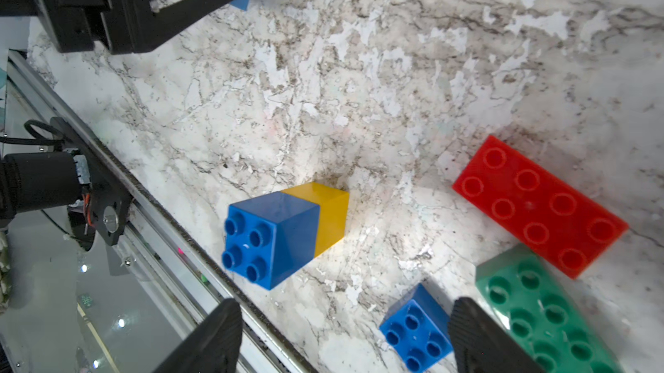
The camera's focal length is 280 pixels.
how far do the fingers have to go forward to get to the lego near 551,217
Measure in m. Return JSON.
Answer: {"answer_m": 0.040}
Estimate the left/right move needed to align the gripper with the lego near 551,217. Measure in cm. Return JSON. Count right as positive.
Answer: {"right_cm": 9.6}
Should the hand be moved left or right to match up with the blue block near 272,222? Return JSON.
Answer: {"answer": "left"}
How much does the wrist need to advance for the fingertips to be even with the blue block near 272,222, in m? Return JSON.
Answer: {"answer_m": 0.039}
